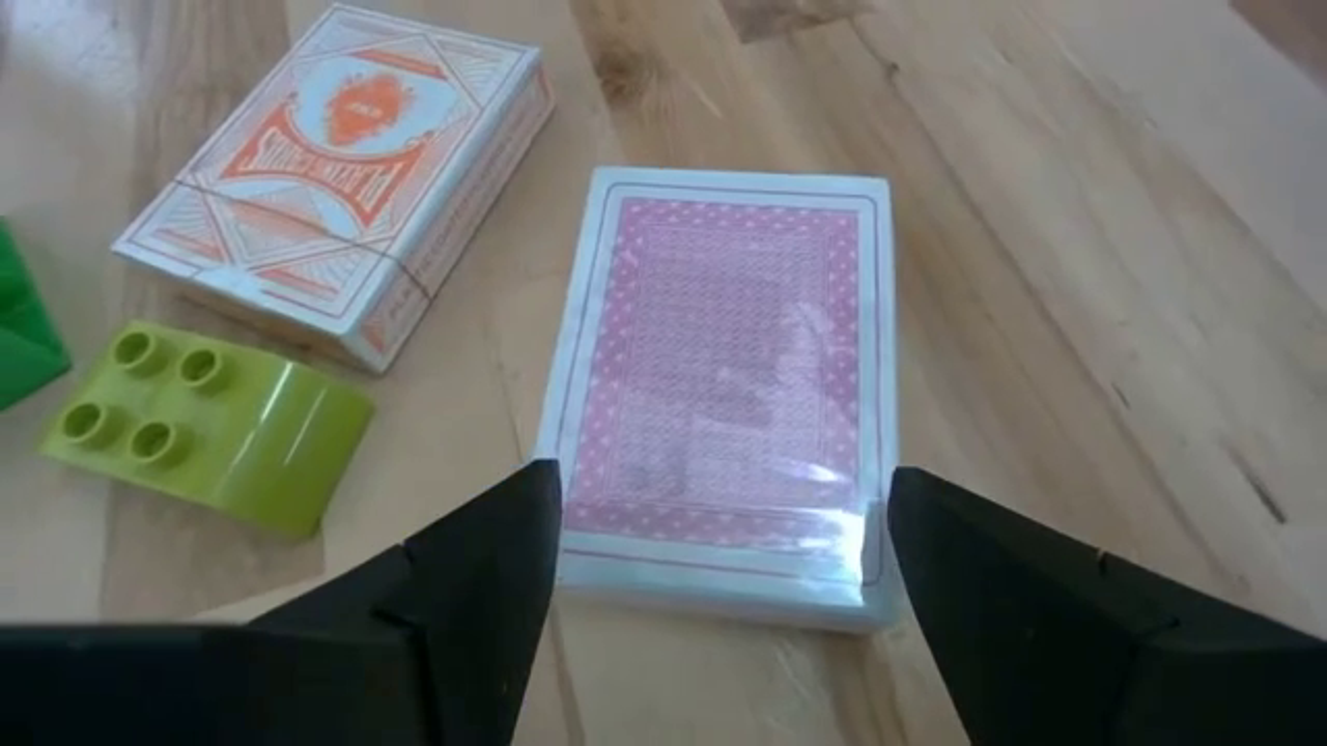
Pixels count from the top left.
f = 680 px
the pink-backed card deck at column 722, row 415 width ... 6.5 cm
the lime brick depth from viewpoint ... 13.1 cm
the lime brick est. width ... 3.1 cm
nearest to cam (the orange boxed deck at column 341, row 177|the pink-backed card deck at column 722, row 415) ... The pink-backed card deck
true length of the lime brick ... 5.3 cm
